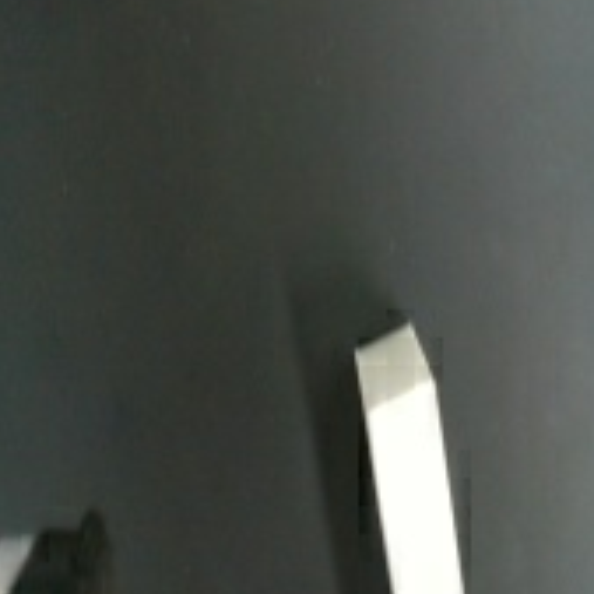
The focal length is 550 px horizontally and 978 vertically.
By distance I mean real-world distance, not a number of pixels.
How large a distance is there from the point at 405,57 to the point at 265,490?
0.097 meters

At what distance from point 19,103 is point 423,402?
13.4 cm

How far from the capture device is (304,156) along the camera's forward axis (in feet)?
0.598

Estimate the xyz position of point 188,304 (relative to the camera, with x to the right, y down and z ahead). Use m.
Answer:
(-0.036, 0.001, 0.189)

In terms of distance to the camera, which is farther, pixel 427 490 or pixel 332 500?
pixel 332 500

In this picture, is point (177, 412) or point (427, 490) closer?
point (427, 490)

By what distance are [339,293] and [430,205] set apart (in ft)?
0.116

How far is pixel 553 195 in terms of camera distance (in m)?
0.187

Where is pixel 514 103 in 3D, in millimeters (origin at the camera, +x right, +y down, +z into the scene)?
(73, -37, 182)

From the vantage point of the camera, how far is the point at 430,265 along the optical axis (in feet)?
0.621

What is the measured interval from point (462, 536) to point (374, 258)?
70 millimetres

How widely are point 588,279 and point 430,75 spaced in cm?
7.2

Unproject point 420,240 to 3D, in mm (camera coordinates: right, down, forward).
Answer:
(42, -11, 188)

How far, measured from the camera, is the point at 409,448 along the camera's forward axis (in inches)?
6.61

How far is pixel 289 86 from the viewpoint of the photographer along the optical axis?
7.03 inches

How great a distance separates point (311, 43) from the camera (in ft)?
0.580

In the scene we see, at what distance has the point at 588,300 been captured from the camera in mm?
193

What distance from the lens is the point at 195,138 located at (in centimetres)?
18.0

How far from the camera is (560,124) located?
0.184 metres

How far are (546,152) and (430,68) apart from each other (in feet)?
0.146

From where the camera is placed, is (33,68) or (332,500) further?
(332,500)
